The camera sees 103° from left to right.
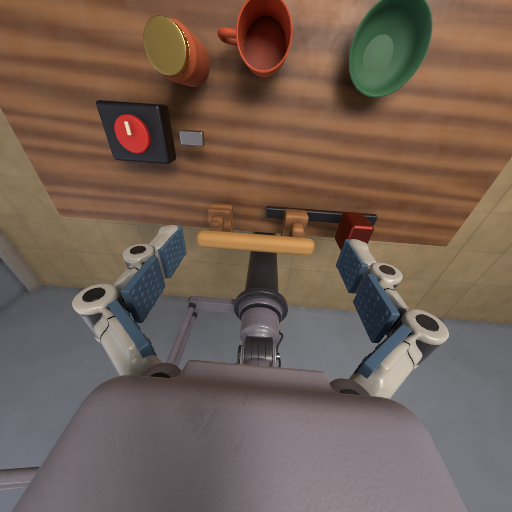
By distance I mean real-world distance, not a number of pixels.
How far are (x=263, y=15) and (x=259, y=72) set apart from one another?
115 mm

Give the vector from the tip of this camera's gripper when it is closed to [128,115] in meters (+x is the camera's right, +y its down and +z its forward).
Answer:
(-0.254, -0.269, 0.259)

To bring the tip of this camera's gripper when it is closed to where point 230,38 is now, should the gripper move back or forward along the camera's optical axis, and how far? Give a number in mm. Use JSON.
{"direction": "forward", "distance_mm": 227}

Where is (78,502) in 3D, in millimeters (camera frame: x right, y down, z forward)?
(-27, 38, 31)

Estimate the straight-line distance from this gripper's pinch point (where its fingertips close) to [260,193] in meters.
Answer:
0.450

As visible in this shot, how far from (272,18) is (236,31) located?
10.3 cm

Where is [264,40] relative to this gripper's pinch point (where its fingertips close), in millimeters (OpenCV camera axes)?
(12, -398, 242)

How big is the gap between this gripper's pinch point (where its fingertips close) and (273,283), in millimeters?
542

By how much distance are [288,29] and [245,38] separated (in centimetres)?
9.2

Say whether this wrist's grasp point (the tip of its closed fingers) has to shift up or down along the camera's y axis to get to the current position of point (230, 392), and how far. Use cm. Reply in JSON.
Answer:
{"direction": "down", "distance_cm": 3.7}

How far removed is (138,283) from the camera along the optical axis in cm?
9.2

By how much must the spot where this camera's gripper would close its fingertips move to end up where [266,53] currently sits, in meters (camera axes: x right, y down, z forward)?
(0.016, -0.384, 0.252)

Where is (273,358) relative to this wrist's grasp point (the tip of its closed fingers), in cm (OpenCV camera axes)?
(3.8, 25.2, 34.5)

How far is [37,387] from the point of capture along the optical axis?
1290 millimetres

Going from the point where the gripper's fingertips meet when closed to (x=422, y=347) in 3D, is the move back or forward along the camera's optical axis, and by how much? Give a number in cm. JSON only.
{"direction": "back", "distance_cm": 6.2}

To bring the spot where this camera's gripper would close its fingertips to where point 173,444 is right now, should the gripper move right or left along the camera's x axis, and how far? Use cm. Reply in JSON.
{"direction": "left", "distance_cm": 1.9}

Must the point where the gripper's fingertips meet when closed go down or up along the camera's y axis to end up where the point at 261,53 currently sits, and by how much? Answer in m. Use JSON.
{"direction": "up", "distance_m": 0.384}

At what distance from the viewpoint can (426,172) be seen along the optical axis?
1.650 ft

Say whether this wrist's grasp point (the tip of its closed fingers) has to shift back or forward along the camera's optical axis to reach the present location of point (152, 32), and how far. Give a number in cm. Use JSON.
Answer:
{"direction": "forward", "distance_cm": 15.7}

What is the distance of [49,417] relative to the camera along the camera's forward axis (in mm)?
1173
